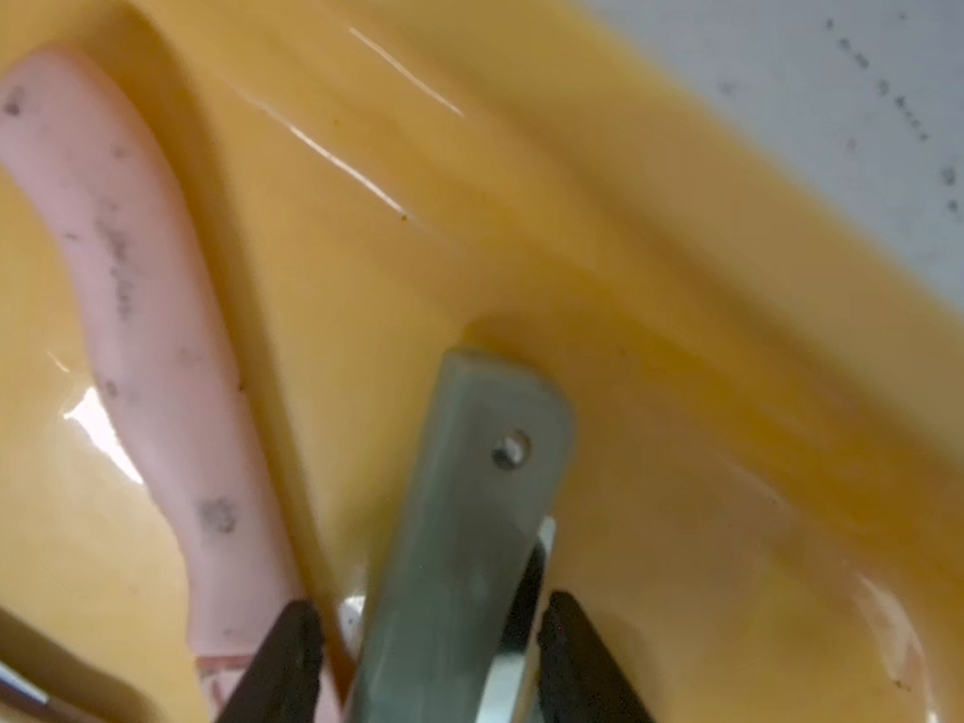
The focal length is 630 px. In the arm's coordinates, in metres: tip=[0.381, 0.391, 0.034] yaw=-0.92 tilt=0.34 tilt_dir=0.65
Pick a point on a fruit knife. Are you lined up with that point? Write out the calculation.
Fruit knife: at (458, 553)
Going straight down, the gripper lands at: (425, 640)
Gap right in the picture ≈ 0.005 m
Gap up in the picture ≈ 0.016 m
Picture right, in the arm's axes = (cos(yaw), sin(yaw)) = (cos(-0.92), sin(-0.92)) = (0.606, -0.796)
Picture up, in the arm's axes = (-sin(yaw), cos(yaw)) = (0.796, 0.606)
Move = gap right · picture right + gap up · picture up = 0.005 · (0.606, -0.796) + 0.016 · (0.796, 0.606) = (0.016, 0.006) m
Goal = tip + move = (0.381, 0.391) + (0.016, 0.006) = (0.397, 0.397) m
Length of the move = √(0.016² + 0.006²) = 0.017 m
Lined up (within 0.02 m)? 0.017 < 0.02, so yes
